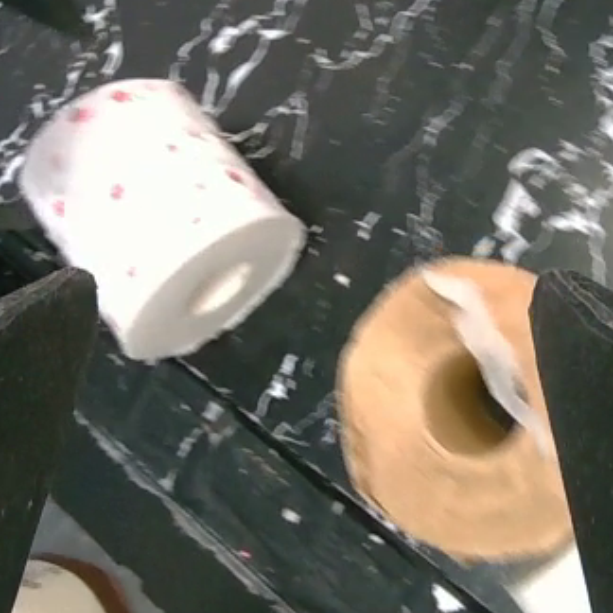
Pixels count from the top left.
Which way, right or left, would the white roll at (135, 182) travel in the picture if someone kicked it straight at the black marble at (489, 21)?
Right.
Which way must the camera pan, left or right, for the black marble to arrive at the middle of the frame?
Right.
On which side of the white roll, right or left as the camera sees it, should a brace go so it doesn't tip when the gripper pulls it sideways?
Right.
